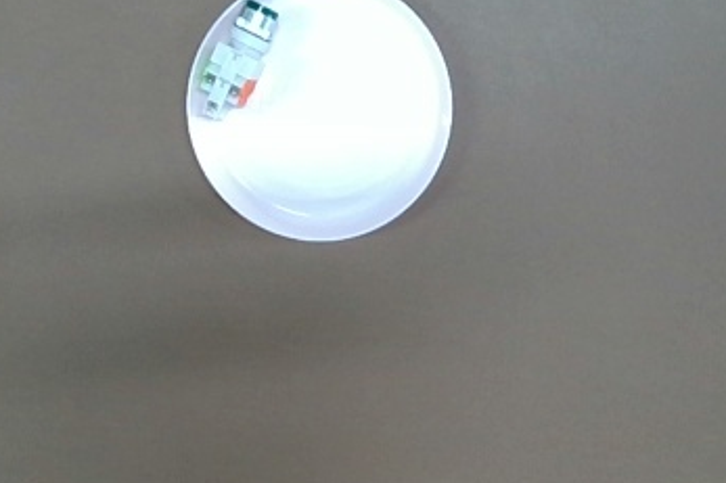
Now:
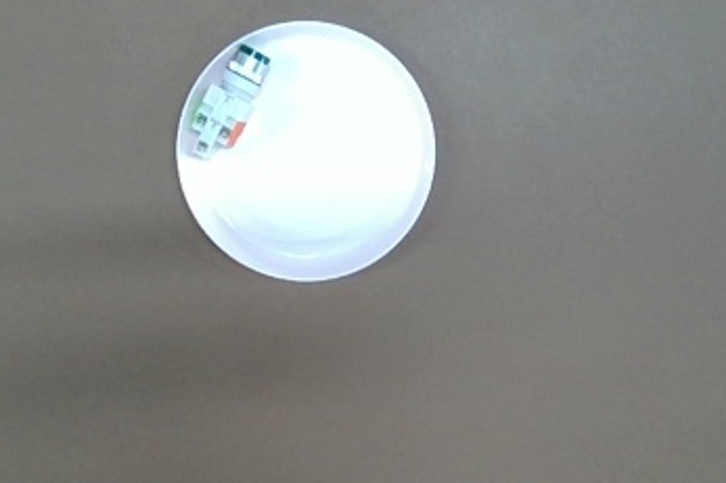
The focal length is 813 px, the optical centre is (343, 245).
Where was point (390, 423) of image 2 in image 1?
[414, 384]
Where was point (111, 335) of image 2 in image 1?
[131, 301]
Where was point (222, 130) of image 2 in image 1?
[232, 89]
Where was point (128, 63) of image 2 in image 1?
[135, 24]
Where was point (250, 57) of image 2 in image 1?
[257, 12]
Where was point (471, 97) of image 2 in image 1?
[489, 45]
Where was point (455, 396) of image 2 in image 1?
[480, 355]
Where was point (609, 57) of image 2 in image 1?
out of view
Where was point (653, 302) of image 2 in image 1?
[686, 253]
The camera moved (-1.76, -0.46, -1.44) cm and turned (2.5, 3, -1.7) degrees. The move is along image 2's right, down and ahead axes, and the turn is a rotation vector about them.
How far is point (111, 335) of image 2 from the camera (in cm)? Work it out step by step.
In image 1: (131, 301)
Lens distortion: small
Corrected for the turn = (131, 301) rotated by (-2.5, -3, 1.7) degrees = (82, 331)
Disparity in x = 82 - 111 = -29 px
Pixels from centre = 82 - 343 = -261 px
Depth = (focal length * move right - pixels from centre * move ahead) / disparity = (813 * (-1.76) - (-261) * (-1.44)) / (-29) = (-1430.88 - 375.84) / (-29) = -1806.72 / (-29) = 62.3 cm
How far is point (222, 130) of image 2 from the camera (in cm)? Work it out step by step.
In image 1: (232, 89)
Lens distortion: small
Corrected for the turn = (232, 89) rotated by (-2.5, -3, 1.7) degrees = (193, 121)
Disparity in x = 193 - 222 = -29 px
Pixels from centre = 193 - 343 = -150 px
Depth = (focal length * move right - pixels from centre * move ahead) / disparity = (813 * (-1.76) - (-150) * (-1.44)) / (-29) = (-1430.88 - 216) / (-29) = -1646.88 / (-29) = 56.8 cm
